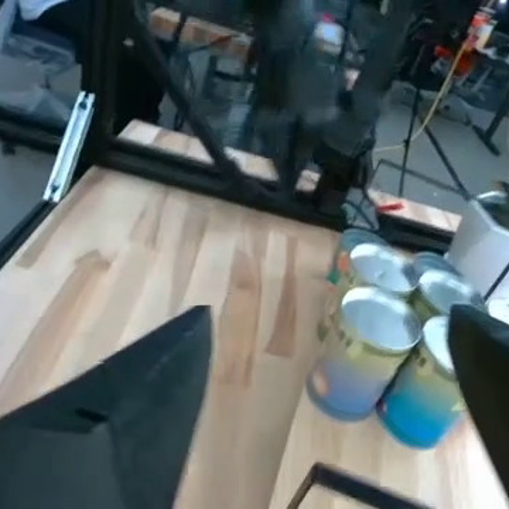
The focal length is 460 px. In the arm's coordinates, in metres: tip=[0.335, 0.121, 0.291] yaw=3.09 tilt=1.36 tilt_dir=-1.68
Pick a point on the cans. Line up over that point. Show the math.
Cans: at (379, 332)
Where the gripper would land: below the image
Gap right in the image ≈ 0.093 m
Gap up in the image ≈ 0.179 m
Image right, in the arm's axes = (cos(yaw), sin(yaw)) = (cos(3.09), sin(3.09)) = (-0.999, 0.052)
Image up, in the arm's axes = (-sin(yaw), cos(yaw)) = (-0.052, -0.999)
Move = gap right * image right + gap up * image up = 0.093 * (-0.999, 0.052) + 0.179 * (-0.052, -0.999) = (-0.102, -0.174) m
Goal = tip + move = (0.335, 0.121) + (-0.102, -0.174) = (0.233, -0.053) m
Distance to move = sqrt((-0.102)^2 + (-0.174)^2) = 0.202 m
Lined up before the move (within 0.02 m)? 0.202 >= 0.02, so no
